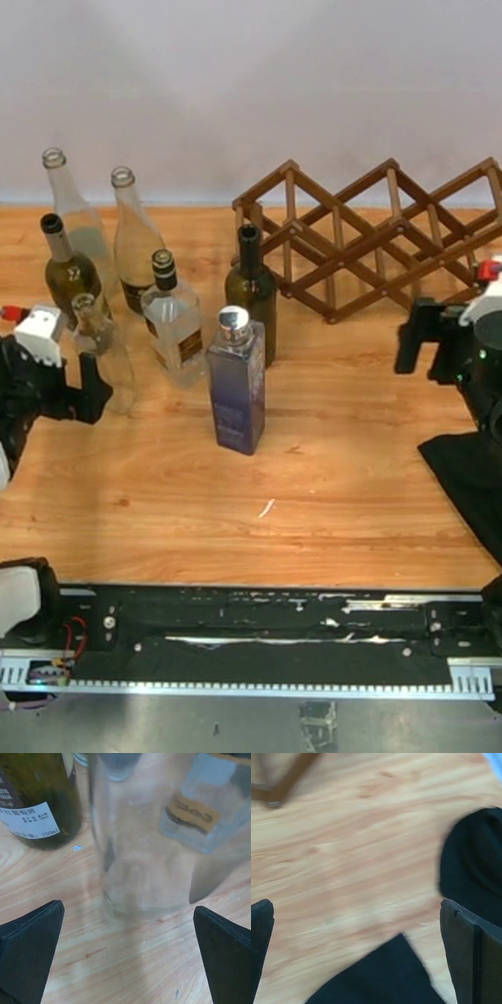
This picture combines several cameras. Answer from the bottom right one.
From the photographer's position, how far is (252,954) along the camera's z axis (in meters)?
0.121

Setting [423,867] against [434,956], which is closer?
[434,956]

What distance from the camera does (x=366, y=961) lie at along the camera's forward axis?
0.304 m

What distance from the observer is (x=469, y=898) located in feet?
1.034

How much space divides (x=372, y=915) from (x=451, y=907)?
0.654 ft

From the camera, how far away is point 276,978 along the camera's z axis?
30.4 cm

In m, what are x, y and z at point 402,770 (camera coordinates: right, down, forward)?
(0.034, -0.144, 0.383)

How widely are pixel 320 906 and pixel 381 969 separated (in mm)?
97

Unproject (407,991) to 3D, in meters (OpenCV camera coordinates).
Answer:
(0.030, 0.112, 0.292)

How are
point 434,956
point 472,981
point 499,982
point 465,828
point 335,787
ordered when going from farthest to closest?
point 335,787 > point 465,828 > point 434,956 > point 472,981 > point 499,982

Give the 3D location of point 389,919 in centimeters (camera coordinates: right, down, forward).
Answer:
(1.4, 4.5, 32.6)

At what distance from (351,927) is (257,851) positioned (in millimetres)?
145

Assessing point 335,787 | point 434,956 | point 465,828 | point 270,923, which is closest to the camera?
point 270,923

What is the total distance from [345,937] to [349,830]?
12.9cm

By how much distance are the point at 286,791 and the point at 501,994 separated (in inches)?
12.80

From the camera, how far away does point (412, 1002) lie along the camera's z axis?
0.945 feet

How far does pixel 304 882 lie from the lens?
33.4cm

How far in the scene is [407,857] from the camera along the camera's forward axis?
0.348m

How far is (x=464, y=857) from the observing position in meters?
0.329

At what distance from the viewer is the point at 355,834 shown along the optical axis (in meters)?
0.354

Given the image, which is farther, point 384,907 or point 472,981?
point 384,907

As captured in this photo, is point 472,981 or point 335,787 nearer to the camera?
point 472,981

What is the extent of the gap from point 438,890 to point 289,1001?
7.88 inches
